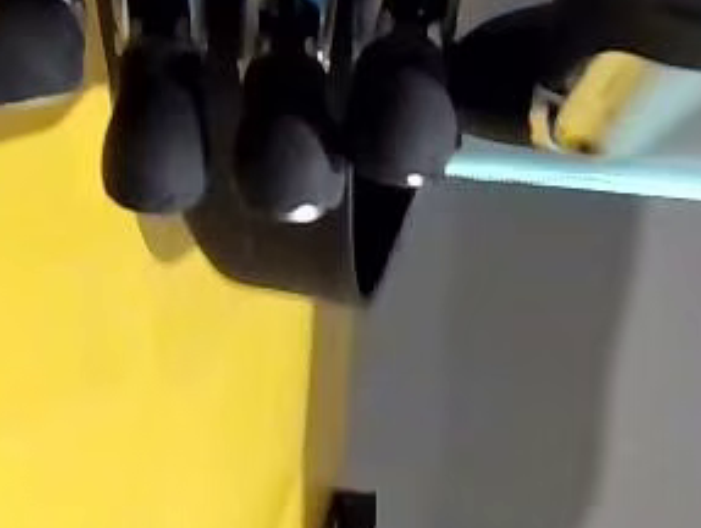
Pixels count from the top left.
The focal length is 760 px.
How far is it from the spot at pixel [470, 113] over to the spot at pixel [96, 140]?
A) 41 mm
B) 90 mm
B
The spot at pixel [602, 91] or the spot at pixel [470, 113], which one's closer?
A) the spot at pixel [470, 113]
B) the spot at pixel [602, 91]
B
does the spot at pixel [177, 490] sit further than 130 mm away from the lens
A) Yes
B) No
A
How far do you reckon the spot at pixel [602, 91] is from the spot at pixel [177, 490]?
A) 193 mm
B) 120 mm
C) 309 mm
D) 496 mm
A
So how far away from us is the spot at pixel [96, 140] in this picture?
A) 88 mm
B) 45 mm
C) 337 mm
D) 172 mm
D
What distance separates the spot at pixel [3, 492] from the camera?
A) 89 mm
B) 29 mm
C) 156 mm
D) 51 mm
C
